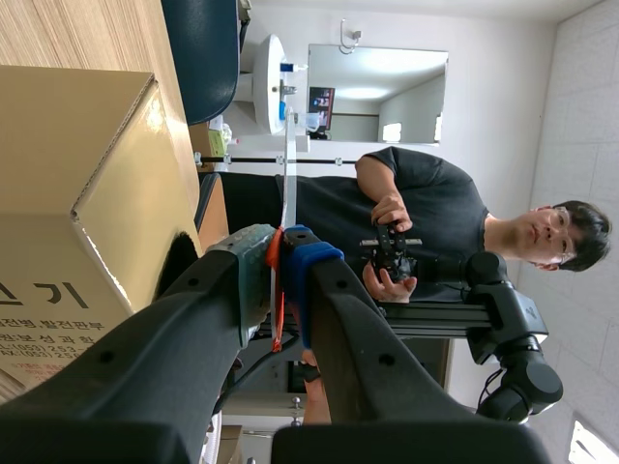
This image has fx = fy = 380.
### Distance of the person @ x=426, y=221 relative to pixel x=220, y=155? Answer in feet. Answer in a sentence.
I get 4.5 ft.

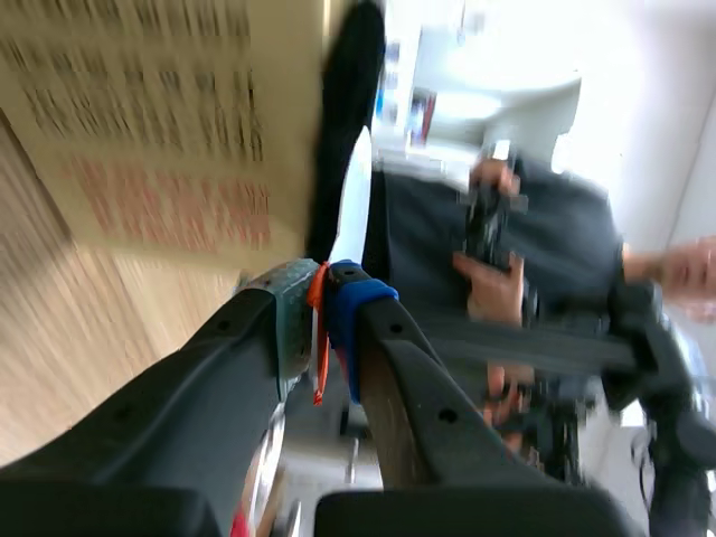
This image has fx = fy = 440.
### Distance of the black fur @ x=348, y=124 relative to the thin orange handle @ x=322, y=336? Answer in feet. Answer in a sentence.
I get 0.2 ft.

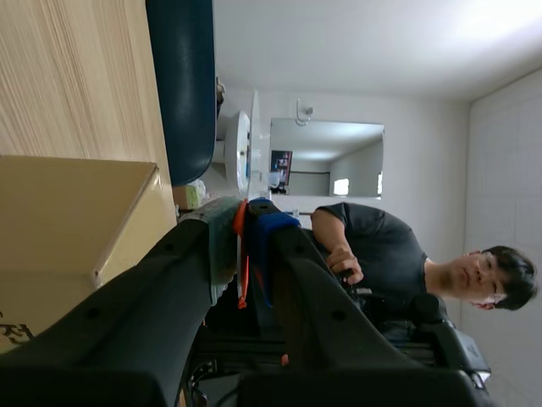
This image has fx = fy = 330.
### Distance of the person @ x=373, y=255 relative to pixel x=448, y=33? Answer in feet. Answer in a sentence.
I get 4.6 ft.

